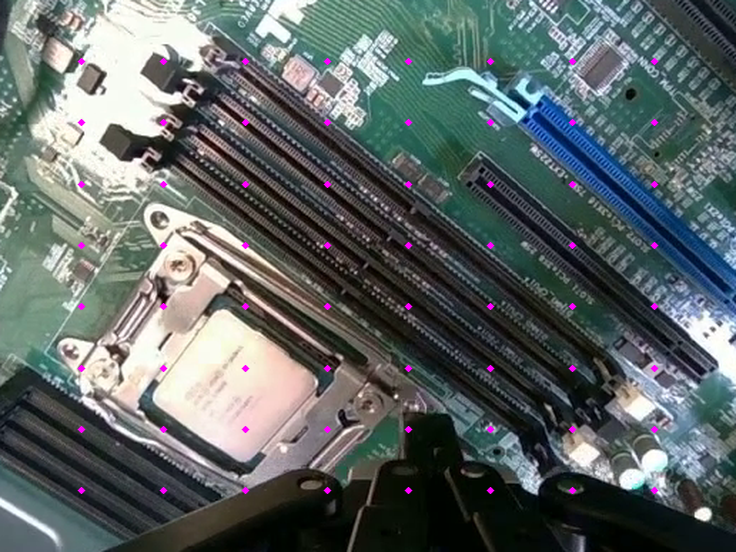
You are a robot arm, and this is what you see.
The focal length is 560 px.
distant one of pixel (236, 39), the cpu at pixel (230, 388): The cpu at pixel (230, 388).
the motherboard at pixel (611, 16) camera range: 134 millimeters.
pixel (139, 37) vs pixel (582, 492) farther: Pixel (139, 37).
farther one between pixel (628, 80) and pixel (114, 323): Pixel (114, 323).
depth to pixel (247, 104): 147 millimeters.
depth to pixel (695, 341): 151 millimeters.
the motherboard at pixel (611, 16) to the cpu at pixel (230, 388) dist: 145 millimeters.
